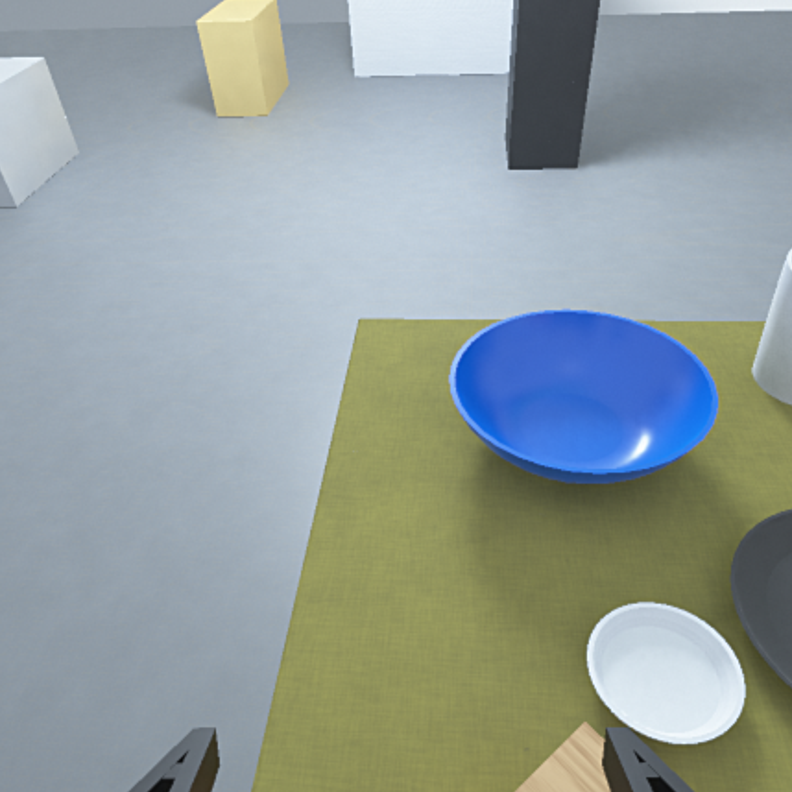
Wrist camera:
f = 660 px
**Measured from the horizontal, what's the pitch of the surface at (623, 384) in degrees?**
36 deg

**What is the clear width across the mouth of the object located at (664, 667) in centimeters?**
6.1 cm

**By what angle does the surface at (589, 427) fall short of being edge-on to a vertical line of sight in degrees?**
90 deg

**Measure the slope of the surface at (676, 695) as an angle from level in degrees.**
0 deg

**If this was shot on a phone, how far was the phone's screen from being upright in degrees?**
39 deg

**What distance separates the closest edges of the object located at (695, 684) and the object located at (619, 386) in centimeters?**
6.4 cm

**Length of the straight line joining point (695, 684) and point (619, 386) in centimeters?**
20.2 cm

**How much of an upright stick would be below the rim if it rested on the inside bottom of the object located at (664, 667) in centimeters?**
0.8 cm

